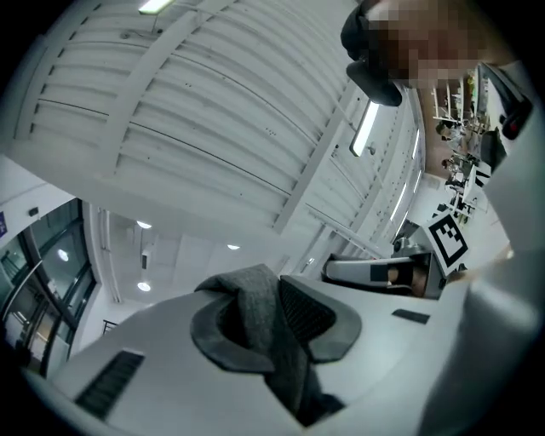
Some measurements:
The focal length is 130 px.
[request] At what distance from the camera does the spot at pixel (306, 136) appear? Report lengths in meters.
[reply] 1.407 m
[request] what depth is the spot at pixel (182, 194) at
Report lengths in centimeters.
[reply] 110.9 cm
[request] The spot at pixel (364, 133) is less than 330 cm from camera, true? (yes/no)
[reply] Yes
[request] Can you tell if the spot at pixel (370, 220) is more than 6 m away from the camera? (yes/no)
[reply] No
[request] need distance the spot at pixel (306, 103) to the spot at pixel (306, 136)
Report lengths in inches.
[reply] 16.1 in
